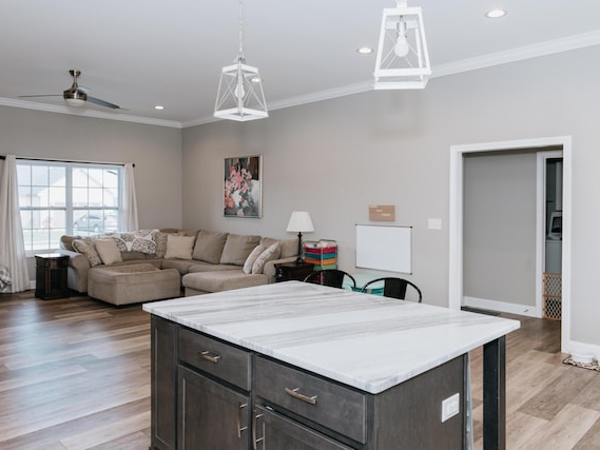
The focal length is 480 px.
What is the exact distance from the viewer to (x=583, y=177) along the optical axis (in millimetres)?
4217

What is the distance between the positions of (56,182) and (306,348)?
701cm

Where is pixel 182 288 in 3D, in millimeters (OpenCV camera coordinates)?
(-1812, 979, 7354)

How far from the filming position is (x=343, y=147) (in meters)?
6.09

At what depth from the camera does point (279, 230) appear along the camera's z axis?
23.1 ft

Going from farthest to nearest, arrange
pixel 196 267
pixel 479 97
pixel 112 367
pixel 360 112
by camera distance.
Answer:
pixel 196 267 > pixel 360 112 > pixel 479 97 > pixel 112 367

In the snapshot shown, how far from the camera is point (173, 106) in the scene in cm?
730

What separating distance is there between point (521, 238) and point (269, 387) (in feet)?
16.8

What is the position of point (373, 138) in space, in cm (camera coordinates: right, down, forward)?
(88, -103, 573)

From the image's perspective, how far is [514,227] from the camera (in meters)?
6.08

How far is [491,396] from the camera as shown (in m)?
2.12

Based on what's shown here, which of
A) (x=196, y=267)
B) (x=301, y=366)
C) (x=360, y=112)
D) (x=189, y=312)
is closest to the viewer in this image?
(x=301, y=366)

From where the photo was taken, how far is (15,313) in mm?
5717

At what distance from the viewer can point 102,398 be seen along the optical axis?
10.8 ft

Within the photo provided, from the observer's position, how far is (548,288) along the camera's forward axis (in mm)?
5874

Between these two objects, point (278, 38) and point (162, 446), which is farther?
point (278, 38)

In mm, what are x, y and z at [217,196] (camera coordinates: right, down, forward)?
(-1398, -484, 8082)

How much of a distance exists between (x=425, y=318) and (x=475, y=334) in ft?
0.97

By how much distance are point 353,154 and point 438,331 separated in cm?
417

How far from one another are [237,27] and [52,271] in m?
4.55

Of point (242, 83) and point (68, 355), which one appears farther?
point (68, 355)

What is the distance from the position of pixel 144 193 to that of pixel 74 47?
4.10 metres

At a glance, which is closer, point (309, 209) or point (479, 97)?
point (479, 97)
